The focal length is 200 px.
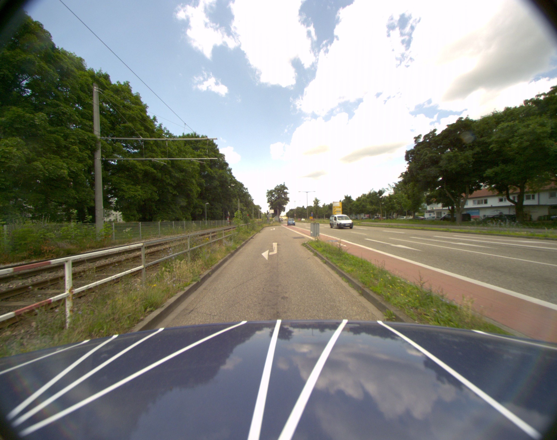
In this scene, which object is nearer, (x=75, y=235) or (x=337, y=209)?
(x=75, y=235)

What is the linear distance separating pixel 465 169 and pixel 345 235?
65.8ft

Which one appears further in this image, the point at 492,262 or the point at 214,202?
the point at 214,202

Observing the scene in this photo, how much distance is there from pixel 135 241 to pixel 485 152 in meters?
35.9

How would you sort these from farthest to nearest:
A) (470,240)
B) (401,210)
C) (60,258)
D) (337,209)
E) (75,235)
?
(401,210) > (337,209) > (470,240) > (75,235) > (60,258)

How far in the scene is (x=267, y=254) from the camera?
915cm

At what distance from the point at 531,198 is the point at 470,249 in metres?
56.5

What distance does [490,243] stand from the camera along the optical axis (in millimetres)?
9537

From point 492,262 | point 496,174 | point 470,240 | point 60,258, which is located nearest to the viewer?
point 492,262

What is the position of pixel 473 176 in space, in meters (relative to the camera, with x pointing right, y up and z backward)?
(22.91, 5.35, -23.12)

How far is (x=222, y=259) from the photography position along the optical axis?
743 centimetres

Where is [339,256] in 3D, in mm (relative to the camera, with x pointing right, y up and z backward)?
(2164, -1237, -7070)

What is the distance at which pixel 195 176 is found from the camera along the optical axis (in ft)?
101

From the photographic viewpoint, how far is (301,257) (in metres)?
7.97

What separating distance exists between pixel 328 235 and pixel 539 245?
10877 mm

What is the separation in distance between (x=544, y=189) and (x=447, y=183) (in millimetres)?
32431

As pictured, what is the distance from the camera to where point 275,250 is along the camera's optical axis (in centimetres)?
1029

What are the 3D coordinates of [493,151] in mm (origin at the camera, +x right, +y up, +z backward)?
(20981, 6942, -19145)

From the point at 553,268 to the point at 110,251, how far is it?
16919 millimetres

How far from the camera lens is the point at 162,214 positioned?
85.4 ft

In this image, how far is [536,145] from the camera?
50.4 feet

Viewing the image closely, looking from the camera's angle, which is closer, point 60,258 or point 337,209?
point 60,258

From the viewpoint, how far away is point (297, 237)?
16.2 m
